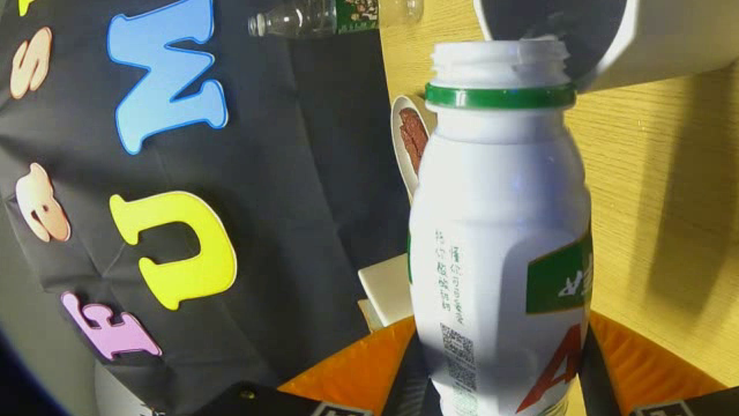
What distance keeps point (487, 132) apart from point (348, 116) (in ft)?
2.398

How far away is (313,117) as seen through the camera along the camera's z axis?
2.535ft

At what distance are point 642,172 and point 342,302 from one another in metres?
0.805

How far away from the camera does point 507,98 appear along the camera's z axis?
73mm

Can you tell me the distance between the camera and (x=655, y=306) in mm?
191

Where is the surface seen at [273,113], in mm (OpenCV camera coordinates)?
(-214, -213, 763)

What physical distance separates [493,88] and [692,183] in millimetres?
150

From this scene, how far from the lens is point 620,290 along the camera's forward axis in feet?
0.725

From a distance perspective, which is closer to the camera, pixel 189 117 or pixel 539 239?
pixel 539 239

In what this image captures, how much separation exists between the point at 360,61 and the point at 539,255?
2.492 feet

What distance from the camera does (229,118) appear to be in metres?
0.757

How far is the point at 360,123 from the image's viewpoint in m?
0.785

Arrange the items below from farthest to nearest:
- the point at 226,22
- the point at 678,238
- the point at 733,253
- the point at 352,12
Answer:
the point at 226,22 → the point at 352,12 → the point at 678,238 → the point at 733,253

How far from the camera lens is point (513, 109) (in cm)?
7.4

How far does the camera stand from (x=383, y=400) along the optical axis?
0.093 m

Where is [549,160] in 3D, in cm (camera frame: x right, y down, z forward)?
(4.0, -1.2, 7.8)

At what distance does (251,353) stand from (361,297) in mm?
364

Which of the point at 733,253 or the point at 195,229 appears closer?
the point at 733,253

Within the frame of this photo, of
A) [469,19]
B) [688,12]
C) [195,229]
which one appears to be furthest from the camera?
[195,229]

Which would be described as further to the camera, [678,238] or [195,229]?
[195,229]

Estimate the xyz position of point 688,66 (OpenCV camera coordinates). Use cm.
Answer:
(10.0, -5.3, 8.1)

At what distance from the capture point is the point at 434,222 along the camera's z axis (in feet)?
0.300

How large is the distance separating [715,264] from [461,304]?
16.0 centimetres
